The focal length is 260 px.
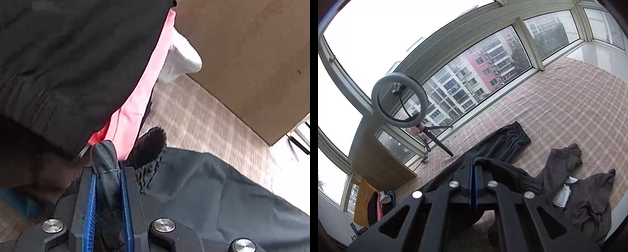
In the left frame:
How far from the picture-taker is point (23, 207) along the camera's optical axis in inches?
8.57

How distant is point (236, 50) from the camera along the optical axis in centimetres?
42.4

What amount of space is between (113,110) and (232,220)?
0.898 ft

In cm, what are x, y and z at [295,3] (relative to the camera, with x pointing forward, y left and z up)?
(35.0, -24.0, 19.0)

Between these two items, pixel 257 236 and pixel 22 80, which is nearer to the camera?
pixel 22 80

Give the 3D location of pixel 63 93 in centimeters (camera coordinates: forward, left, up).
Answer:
(15.1, 5.6, 1.9)

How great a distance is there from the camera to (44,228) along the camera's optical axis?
0.230ft

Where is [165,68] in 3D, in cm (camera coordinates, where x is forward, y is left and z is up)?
(32.6, -1.4, 7.3)

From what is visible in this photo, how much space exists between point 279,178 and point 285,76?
0.203 m

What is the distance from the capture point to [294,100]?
1.466 ft

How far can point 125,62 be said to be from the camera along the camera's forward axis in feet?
0.599

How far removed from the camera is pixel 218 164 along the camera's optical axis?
1.187 ft

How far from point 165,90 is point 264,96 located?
0.193m

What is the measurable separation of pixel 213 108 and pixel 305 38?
215 mm

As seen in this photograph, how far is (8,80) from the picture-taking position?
133mm

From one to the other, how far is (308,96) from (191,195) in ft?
1.010

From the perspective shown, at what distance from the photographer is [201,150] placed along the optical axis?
1.325 feet

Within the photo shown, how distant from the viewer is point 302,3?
34.6 centimetres

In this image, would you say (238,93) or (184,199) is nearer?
(184,199)

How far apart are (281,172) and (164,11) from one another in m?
0.427

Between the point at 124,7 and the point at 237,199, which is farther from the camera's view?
the point at 237,199

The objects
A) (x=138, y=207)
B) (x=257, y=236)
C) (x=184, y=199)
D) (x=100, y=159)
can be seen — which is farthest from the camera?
(x=257, y=236)

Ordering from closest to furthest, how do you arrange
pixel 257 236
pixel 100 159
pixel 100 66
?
pixel 100 159, pixel 100 66, pixel 257 236
